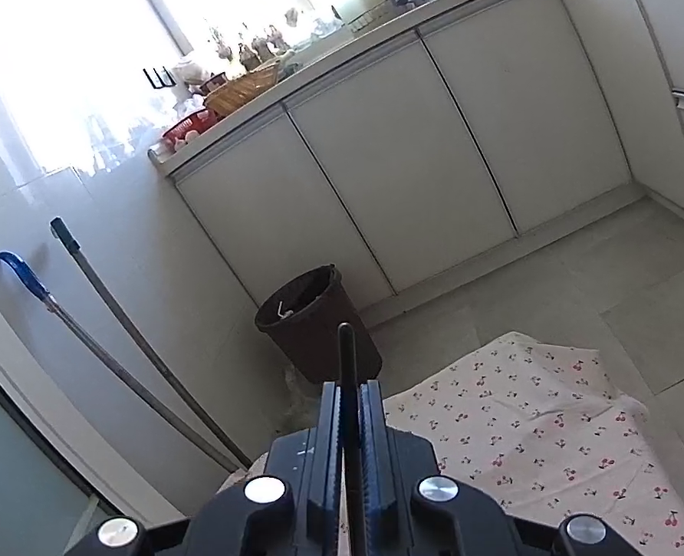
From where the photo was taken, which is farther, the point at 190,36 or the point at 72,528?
the point at 190,36

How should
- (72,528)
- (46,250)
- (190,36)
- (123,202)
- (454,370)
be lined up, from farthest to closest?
1. (190,36)
2. (123,202)
3. (46,250)
4. (454,370)
5. (72,528)

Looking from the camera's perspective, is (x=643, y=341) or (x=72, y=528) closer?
(x=72, y=528)

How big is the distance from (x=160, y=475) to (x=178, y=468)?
5.8 cm

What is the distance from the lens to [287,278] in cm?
141.7

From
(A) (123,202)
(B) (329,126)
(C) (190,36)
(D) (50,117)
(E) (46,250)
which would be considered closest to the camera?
(E) (46,250)

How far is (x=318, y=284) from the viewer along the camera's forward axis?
1.346 meters

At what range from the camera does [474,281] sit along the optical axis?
1.392 m

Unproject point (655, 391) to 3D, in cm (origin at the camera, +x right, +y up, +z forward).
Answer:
(57.1, -20.7, 70.8)

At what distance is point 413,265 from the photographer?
1.371 m

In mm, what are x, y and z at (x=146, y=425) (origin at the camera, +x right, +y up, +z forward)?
(-377, -282, 826)

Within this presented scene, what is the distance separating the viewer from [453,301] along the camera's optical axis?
4.526ft

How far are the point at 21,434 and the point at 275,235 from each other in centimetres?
95.6

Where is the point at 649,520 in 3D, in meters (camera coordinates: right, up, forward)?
(0.284, -0.225, 0.327)

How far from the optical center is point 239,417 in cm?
111.6

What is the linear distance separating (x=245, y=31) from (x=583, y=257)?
4.841 feet

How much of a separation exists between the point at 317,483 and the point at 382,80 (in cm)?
119.6

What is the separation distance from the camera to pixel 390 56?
3.652ft

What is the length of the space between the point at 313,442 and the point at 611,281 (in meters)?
1.151

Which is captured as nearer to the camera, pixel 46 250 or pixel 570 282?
pixel 46 250

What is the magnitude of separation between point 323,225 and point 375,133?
11.77 inches

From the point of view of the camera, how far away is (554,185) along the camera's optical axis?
122.6 centimetres

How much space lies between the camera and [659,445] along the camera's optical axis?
61.9 cm
